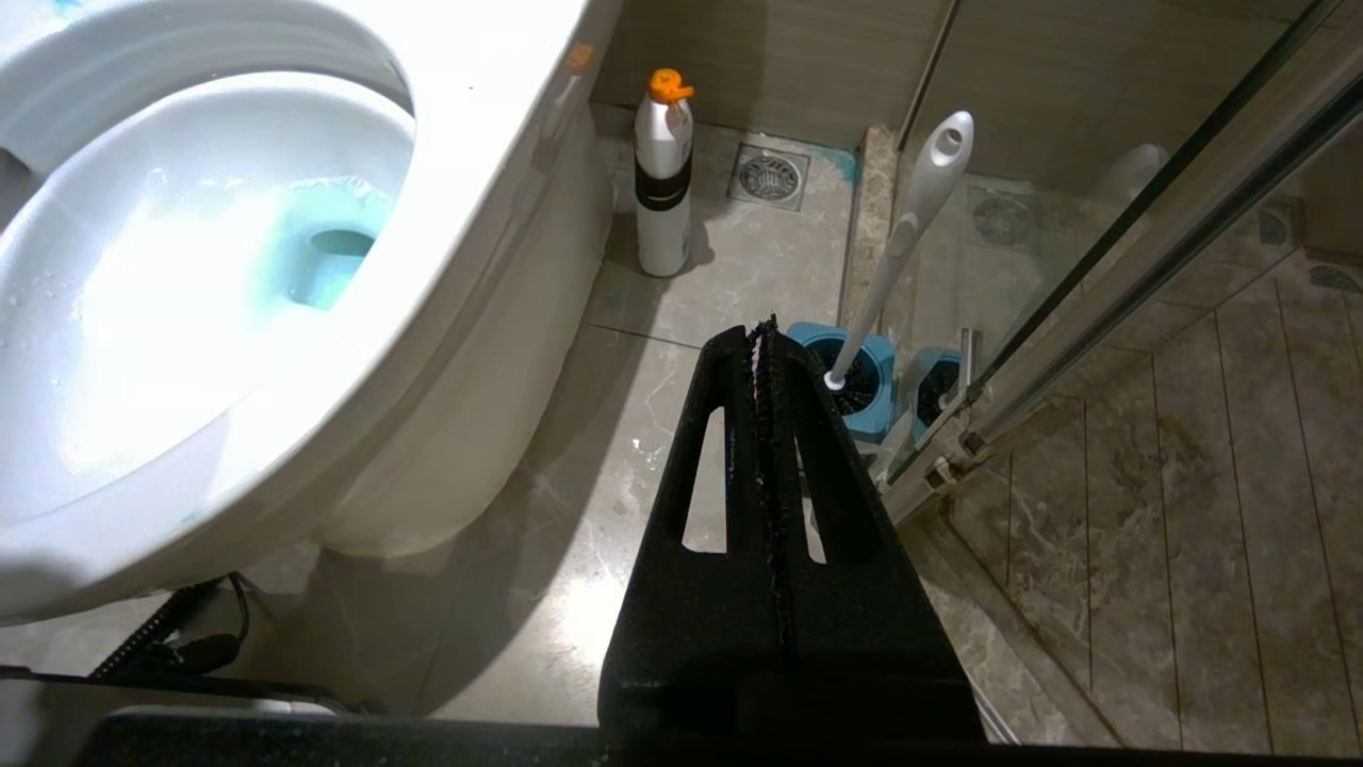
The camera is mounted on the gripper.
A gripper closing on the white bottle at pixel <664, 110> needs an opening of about 5.6 centimetres.
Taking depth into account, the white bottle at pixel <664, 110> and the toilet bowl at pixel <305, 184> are 31.6 centimetres apart.
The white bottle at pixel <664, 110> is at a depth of 63.4 centimetres.
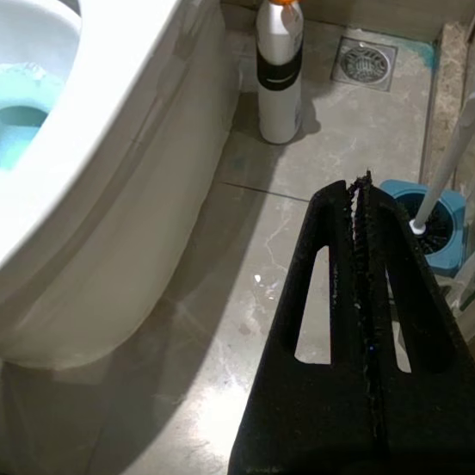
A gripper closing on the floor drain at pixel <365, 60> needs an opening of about 9.5 centimetres.
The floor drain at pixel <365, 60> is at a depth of 93.0 centimetres.
